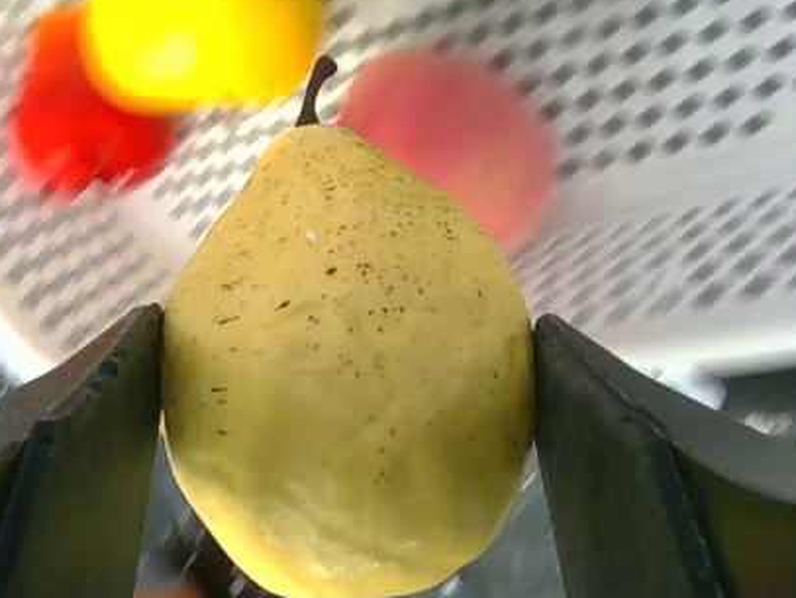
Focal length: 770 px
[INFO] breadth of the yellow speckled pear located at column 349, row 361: 7.0 centimetres.
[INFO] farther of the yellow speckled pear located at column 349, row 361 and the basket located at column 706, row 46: The basket.
